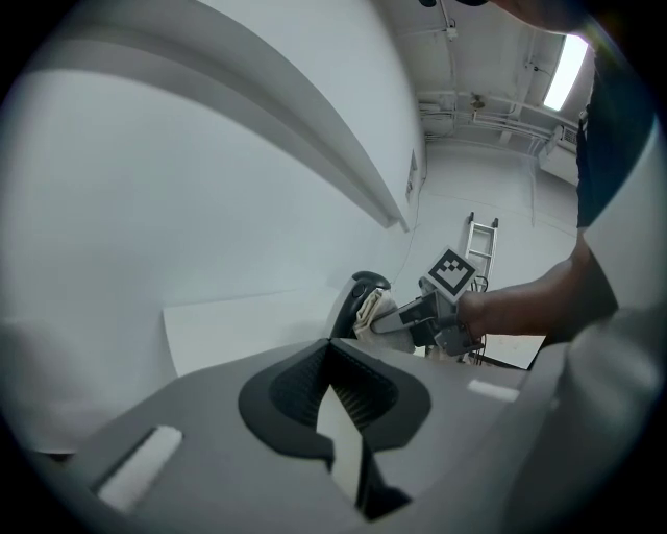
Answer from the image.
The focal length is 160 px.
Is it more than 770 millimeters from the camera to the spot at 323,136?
no
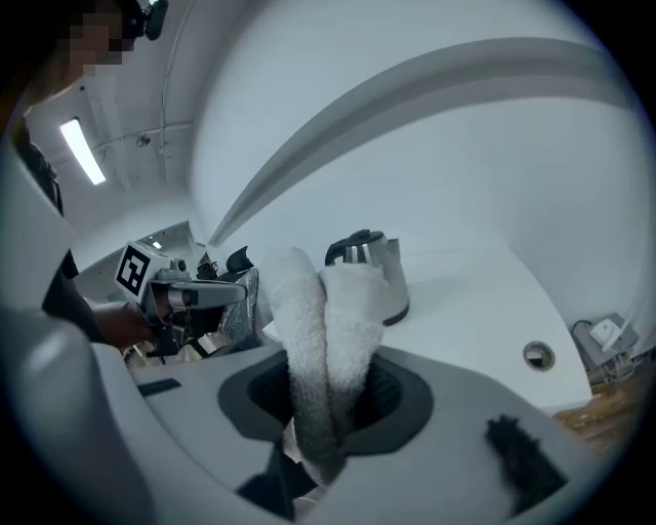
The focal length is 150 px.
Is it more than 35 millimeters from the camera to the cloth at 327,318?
yes
